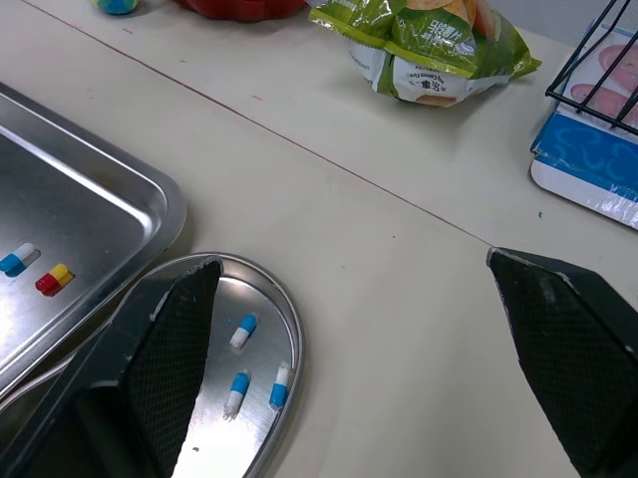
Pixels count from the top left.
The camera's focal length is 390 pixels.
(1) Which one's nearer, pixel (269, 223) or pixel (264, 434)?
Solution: pixel (264, 434)
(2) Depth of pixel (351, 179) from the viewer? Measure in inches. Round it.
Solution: around 12 in
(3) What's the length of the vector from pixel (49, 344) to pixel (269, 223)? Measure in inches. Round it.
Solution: around 6 in
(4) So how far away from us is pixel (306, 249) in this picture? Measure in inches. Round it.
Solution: around 10 in
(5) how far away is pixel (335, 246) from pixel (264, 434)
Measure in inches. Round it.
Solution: around 5 in
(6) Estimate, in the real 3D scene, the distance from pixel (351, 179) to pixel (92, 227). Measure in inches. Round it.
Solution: around 8 in
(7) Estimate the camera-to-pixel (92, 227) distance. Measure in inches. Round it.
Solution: around 10 in
